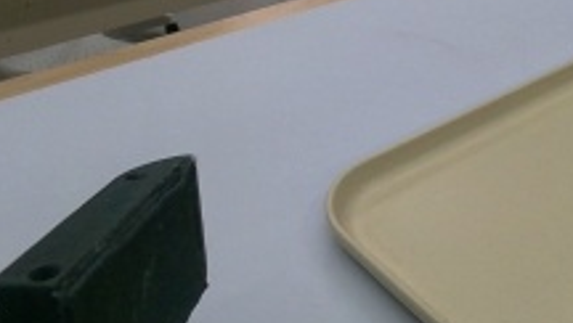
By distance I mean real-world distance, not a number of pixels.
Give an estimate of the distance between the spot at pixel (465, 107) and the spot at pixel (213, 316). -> approx. 17.2 cm
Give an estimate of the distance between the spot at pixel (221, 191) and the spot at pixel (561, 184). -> approx. 14.9 cm
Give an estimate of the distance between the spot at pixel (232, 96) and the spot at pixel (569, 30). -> approx. 22.7 cm
